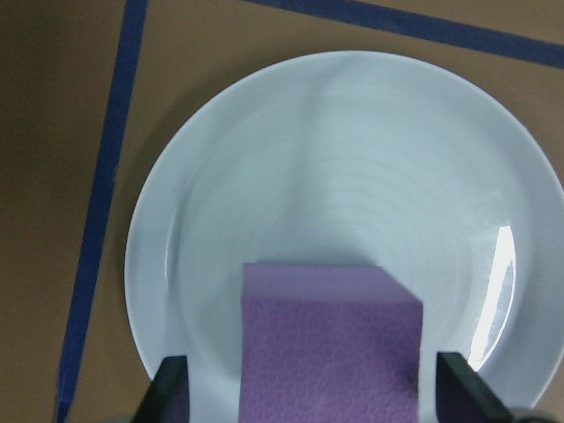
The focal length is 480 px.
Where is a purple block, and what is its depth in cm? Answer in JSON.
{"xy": [331, 354], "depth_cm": 16.0}
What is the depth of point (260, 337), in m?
0.161
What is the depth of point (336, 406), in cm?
15.9
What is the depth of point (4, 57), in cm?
21.8
